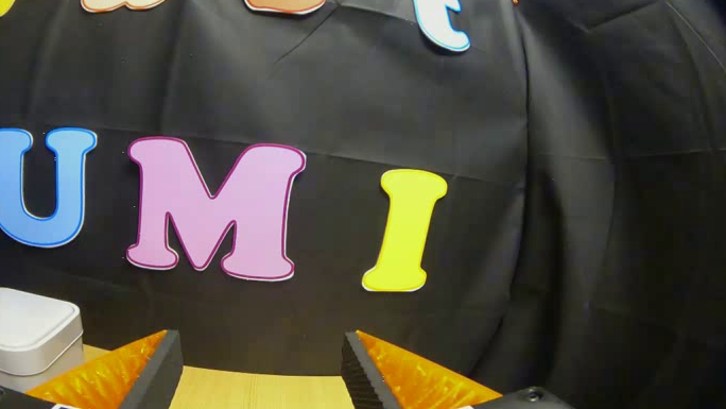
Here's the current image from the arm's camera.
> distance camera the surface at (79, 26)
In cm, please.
47.0 centimeters or so.
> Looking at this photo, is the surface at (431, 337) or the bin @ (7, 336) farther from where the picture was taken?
The more distant is the surface at (431, 337).
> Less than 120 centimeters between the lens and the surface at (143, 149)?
Yes
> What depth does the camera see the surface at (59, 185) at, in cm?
About 49.8 centimeters.
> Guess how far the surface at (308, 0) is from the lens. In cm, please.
The depth is 64.4 centimeters.
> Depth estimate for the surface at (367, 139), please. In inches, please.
Maybe 26.4 inches.
